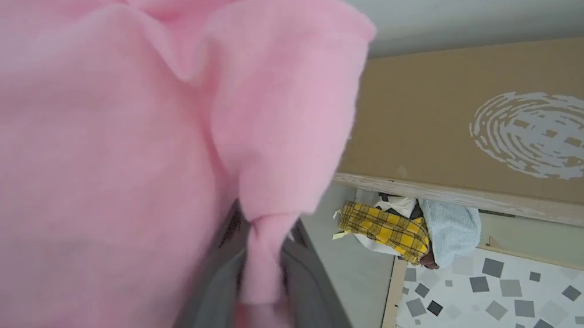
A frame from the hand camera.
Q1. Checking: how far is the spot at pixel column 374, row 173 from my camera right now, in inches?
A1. I'd estimate 20.3in.

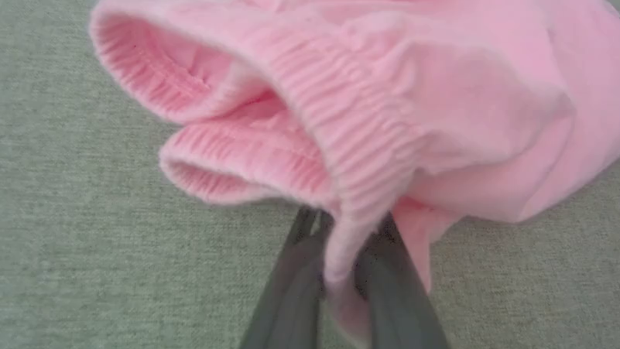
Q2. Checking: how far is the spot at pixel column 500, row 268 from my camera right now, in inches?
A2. I'd estimate 5.7in.

